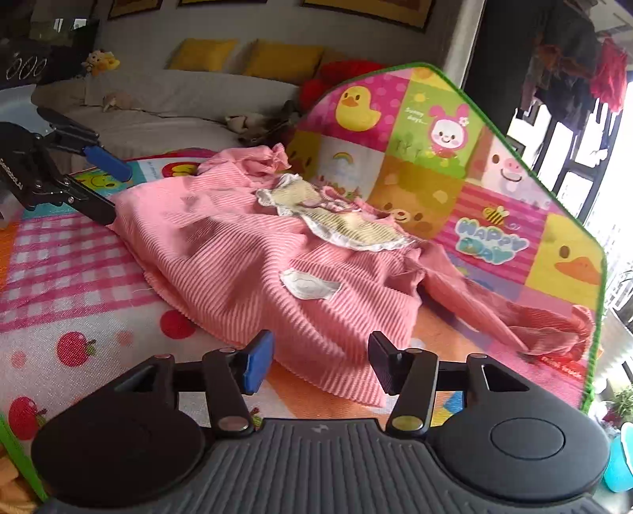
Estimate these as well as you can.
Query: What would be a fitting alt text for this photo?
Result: A crumpled pink garment on a bright cartoon-print mat in front of robot grippers.
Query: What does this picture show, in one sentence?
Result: It shows a pink ribbed piece of clothing spread untidily over a patterned play mat, with black robot grippers nearby and a sofa in the background.
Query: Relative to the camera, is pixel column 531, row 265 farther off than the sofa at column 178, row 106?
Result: no
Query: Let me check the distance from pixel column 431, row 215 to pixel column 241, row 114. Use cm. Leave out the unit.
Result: 104.8
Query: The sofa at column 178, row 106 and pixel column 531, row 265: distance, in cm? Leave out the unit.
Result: 173.0
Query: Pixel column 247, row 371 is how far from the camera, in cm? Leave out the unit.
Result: 9.5
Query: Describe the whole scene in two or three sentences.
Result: A pink ribbed garment lies crumpled on a colourful mat printed with cartoon animals and fruit, with black gripper jaws in the foreground and another gripper at the left. Behind the mat is a light sofa with yellow cushions and soft toys. Clothes hang near a bright window on the right.
